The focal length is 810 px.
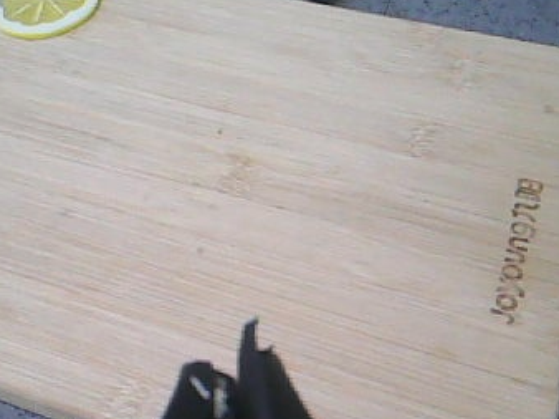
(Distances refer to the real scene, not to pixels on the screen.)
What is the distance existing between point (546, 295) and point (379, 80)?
12.7cm

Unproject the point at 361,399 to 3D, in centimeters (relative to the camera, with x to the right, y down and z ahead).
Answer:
(2.9, 6.7, 29.3)

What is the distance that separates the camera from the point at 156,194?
34.8 cm

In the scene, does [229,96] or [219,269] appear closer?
[219,269]

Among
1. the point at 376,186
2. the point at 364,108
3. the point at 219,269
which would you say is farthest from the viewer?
the point at 364,108

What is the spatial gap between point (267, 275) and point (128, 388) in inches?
2.73

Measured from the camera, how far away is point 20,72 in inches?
15.42

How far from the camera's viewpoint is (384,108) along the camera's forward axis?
37.5 centimetres

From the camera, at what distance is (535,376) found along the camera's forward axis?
0.297 metres

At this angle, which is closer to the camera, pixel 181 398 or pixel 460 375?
pixel 181 398

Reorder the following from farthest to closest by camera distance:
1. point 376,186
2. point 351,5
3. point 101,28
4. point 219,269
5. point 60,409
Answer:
point 351,5, point 101,28, point 376,186, point 219,269, point 60,409

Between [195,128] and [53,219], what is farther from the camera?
[195,128]

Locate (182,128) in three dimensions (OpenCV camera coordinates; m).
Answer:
(-0.044, -0.037, 0.370)

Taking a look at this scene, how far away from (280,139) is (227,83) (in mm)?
44

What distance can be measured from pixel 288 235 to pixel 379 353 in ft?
0.202

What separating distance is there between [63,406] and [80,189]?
9.9 centimetres

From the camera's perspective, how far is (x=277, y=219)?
1.113 feet

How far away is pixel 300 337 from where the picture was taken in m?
0.307

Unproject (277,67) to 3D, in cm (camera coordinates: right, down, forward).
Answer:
(-0.1, -6.9, 39.3)

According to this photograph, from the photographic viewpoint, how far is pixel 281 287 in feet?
1.050

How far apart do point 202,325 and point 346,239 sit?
0.069 m

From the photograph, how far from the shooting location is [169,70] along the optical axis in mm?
392

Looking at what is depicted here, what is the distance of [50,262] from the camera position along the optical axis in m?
0.328
